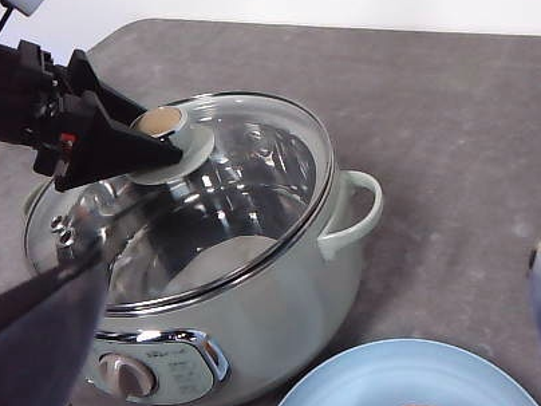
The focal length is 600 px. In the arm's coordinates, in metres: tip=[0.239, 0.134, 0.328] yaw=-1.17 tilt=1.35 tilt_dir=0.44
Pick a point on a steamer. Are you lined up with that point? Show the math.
Steamer: at (283, 319)
Spot straight below the gripper: below the picture
Error right in the picture ≈ -0.058 m
Error up in the picture ≈ 0.177 m
Picture right, in the arm's axes = (cos(yaw), sin(yaw)) = (cos(-1.17), sin(-1.17)) = (0.390, -0.921)
Picture up, in the arm's axes = (-sin(yaw), cos(yaw)) = (0.921, 0.390)
Move = error right × picture right + error up × picture up = -0.058 × (0.390, -0.921) + 0.177 × (0.921, 0.390) = (0.140, 0.122) m
Goal = tip + move = (0.239, 0.134) + (0.140, 0.122) = (0.379, 0.256) m
Distance to move = √(0.140² + 0.122²) = 0.186 m
Lined up (within 0.02 m)? 0.186 ≥ 0.02, so no
